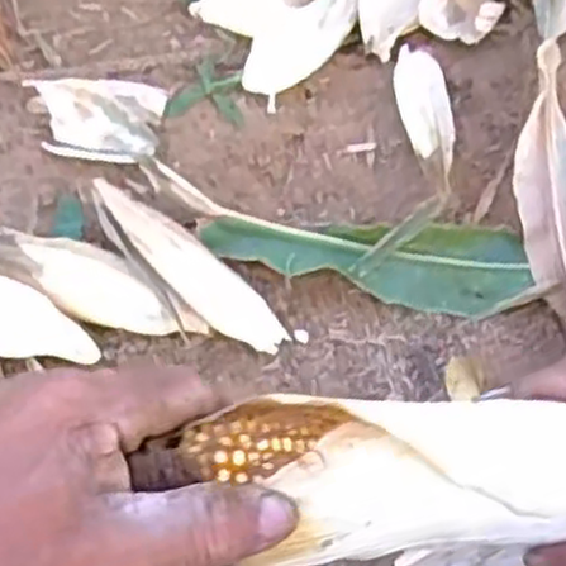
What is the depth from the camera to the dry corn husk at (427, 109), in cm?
97.0
